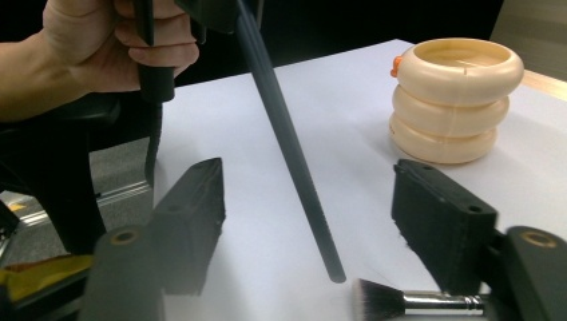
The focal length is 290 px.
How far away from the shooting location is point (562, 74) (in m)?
1.207

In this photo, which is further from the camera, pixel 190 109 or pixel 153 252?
pixel 190 109

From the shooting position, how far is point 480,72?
0.230m

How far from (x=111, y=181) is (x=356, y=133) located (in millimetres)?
1554

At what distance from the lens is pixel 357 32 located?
1006 millimetres

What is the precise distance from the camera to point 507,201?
0.245 m

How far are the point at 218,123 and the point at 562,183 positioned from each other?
37.9 centimetres

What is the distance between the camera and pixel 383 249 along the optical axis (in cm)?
22.4

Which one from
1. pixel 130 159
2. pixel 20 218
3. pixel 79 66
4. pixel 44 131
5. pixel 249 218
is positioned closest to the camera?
pixel 79 66

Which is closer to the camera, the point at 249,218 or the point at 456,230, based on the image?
the point at 456,230

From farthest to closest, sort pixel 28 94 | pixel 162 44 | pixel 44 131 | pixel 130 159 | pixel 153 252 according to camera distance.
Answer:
1. pixel 130 159
2. pixel 44 131
3. pixel 28 94
4. pixel 162 44
5. pixel 153 252

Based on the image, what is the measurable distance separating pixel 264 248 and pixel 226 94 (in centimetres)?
32.3

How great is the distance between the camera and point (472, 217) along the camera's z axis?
0.227ft

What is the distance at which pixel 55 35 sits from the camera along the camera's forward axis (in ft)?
0.625

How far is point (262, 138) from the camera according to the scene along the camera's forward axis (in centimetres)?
36.8

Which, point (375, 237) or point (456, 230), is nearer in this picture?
point (456, 230)

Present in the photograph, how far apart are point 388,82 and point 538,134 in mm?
205

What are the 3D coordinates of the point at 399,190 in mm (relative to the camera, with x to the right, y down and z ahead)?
(40, 11, 100)

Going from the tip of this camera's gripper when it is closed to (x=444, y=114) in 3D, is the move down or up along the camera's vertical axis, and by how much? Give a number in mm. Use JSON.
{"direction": "up", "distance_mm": 46}

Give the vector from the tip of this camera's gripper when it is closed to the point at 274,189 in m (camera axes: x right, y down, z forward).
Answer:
(-0.017, 0.023, 0.179)

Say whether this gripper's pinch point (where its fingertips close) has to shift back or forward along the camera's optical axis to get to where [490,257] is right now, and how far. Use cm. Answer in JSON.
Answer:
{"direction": "back", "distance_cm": 4.3}

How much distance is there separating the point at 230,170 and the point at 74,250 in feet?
1.192

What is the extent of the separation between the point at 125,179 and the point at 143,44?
155.3 cm

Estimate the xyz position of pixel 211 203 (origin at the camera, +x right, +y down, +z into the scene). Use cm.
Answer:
(-2.1, 1.3, 8.8)

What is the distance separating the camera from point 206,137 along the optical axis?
385 mm

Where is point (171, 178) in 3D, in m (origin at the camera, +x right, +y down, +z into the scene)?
(-0.124, 0.021, 0.324)

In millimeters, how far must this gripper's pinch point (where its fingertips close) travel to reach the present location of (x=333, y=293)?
127
